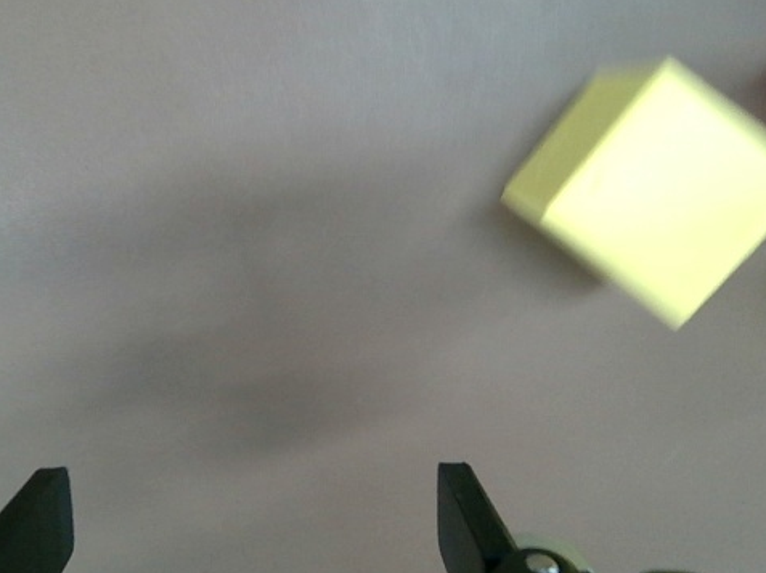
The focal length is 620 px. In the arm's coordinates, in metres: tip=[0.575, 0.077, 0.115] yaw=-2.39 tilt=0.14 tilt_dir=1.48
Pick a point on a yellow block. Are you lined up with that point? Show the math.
Yellow block: at (660, 188)
Spot straight below the gripper: (296, 328)
Error right in the image ≈ 0.122 m
Error up in the image ≈ 0.069 m
Image right, in the arm's axes = (cos(yaw), sin(yaw)) = (cos(-2.39), sin(-2.39)) = (-0.731, -0.683)
Image up, in the arm's axes = (-sin(yaw), cos(yaw)) = (0.683, -0.731)
Move = error right × image right + error up × image up = 0.122 × (-0.731, -0.683) + 0.069 × (0.683, -0.731) = (-0.042, -0.134) m
Goal = tip + move = (0.575, 0.077) + (-0.042, -0.134) = (0.533, -0.057) m
Length of the move = √((-0.042)² + (-0.134)²) = 0.140 m
Lined up (within 0.02 m)? 0.140 ≥ 0.02, so no
